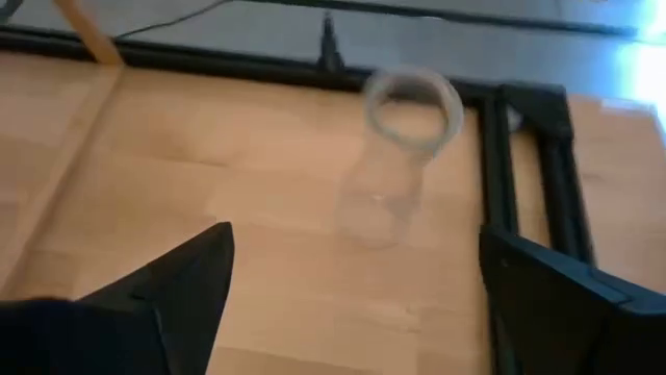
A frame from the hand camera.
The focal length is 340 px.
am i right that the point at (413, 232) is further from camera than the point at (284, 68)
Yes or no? No.
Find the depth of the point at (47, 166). 30.8 centimeters.
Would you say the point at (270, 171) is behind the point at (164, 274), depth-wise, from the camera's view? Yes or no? Yes.
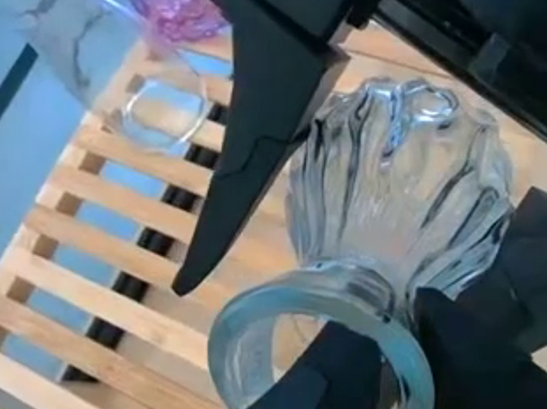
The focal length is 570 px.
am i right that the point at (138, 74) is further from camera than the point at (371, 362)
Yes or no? Yes.
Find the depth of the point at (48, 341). 31.9 centimeters.
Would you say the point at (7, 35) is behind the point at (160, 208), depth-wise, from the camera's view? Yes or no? Yes.
